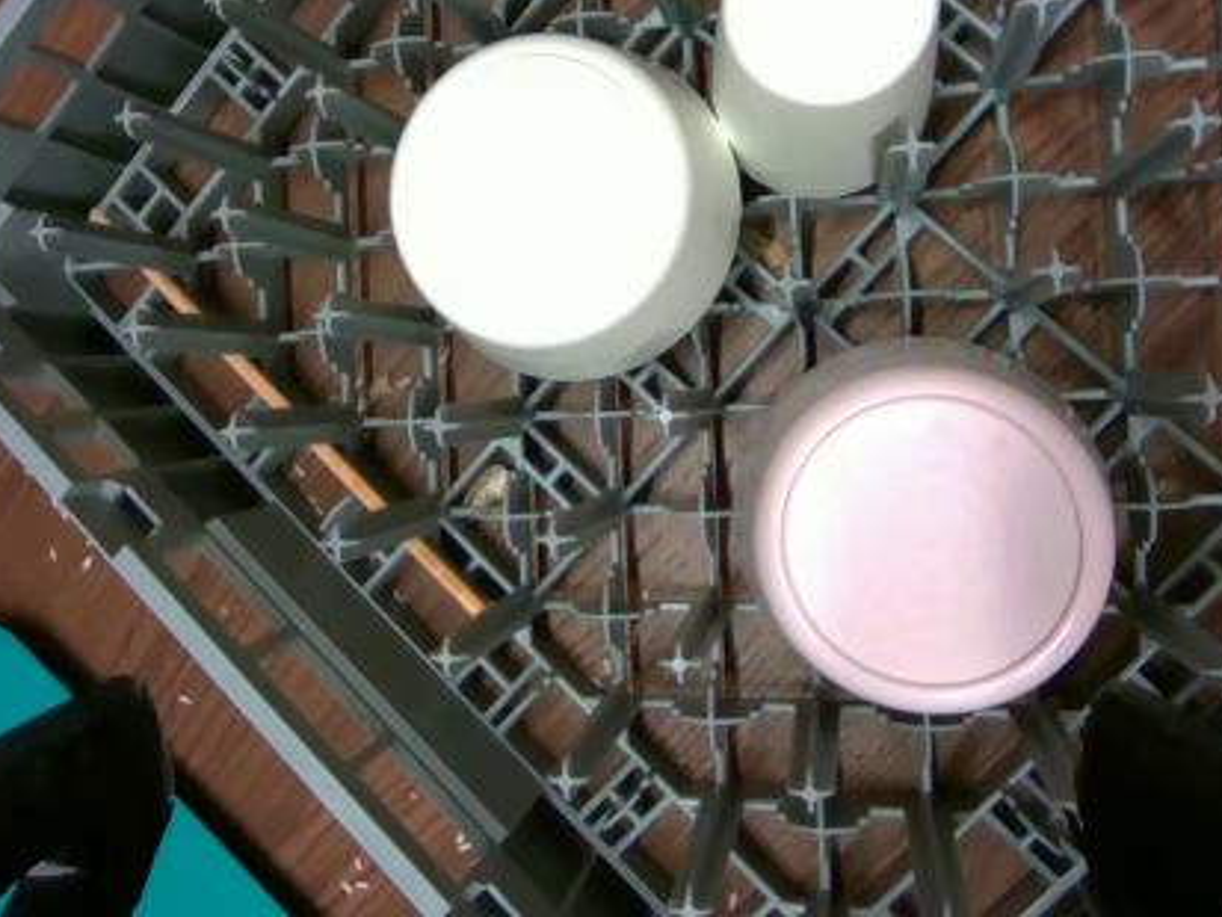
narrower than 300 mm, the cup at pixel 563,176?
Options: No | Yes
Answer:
Yes
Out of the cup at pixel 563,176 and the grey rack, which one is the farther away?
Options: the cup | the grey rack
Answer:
the grey rack
